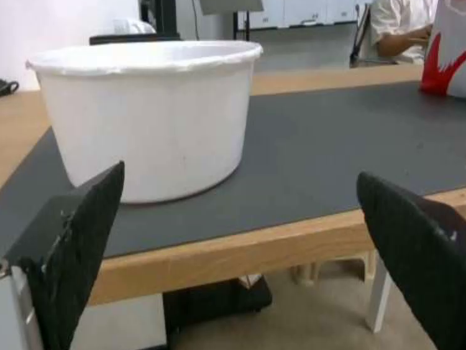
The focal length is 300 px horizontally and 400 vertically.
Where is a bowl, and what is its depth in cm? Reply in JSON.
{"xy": [151, 112], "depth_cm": 24.9}
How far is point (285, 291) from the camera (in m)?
1.358
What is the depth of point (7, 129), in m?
0.493
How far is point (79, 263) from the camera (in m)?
0.092
